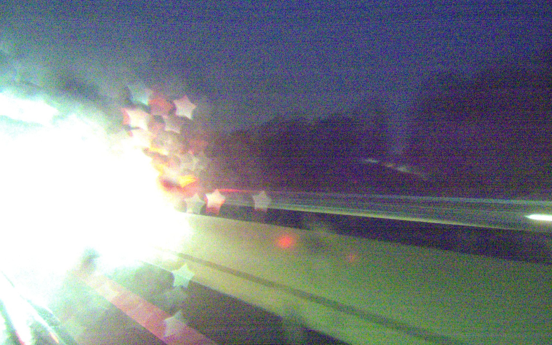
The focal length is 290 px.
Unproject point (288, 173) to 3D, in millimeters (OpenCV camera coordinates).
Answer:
(2628, 332, 45863)

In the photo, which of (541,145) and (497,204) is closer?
(497,204)

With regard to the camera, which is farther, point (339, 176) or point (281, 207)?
point (339, 176)

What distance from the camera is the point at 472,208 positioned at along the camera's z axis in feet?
78.3

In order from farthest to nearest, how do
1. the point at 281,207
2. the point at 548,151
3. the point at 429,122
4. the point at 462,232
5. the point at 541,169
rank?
the point at 429,122
the point at 548,151
the point at 541,169
the point at 281,207
the point at 462,232

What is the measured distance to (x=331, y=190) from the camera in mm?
36692

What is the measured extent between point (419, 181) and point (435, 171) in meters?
2.16

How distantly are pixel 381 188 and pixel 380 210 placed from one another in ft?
54.0

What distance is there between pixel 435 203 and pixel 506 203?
4952 mm

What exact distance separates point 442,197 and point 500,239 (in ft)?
81.4

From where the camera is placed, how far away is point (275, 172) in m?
48.5

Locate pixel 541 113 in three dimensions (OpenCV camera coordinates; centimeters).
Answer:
(2654, -554, 2821)

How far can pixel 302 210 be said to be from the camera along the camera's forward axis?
19.2 ft

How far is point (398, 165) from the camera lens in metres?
35.9

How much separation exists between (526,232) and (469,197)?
24460 millimetres

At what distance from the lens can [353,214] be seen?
506 cm

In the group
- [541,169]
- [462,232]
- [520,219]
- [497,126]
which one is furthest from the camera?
[497,126]

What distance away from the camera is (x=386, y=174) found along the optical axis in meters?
35.2

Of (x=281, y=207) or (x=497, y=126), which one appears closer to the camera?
(x=281, y=207)

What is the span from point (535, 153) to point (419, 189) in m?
11.9

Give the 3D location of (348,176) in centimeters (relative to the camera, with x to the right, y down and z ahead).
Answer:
(1025, 71, 3808)

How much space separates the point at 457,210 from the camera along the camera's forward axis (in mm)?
24615

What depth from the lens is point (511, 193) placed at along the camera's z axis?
82.3 feet
